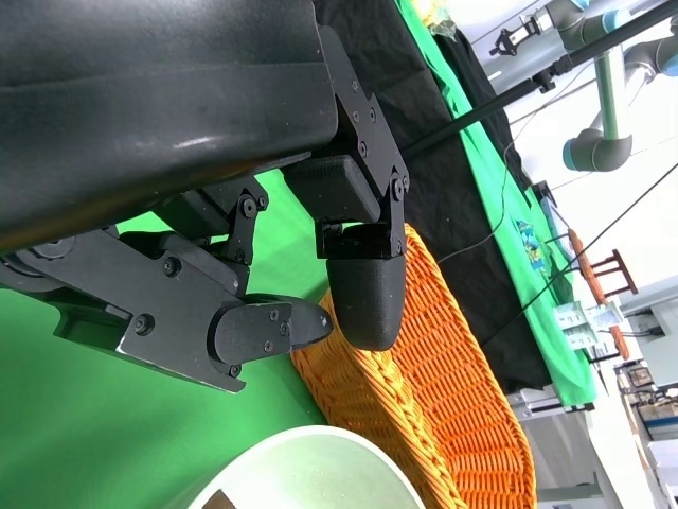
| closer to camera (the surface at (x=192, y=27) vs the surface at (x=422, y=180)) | The surface at (x=192, y=27) |
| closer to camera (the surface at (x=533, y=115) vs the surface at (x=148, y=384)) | The surface at (x=148, y=384) |
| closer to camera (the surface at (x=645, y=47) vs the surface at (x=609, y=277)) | The surface at (x=609, y=277) |
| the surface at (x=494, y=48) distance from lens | 1.273 metres |
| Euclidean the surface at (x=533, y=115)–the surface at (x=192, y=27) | 1.912 metres |
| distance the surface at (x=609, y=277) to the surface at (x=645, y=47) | 0.814 metres |
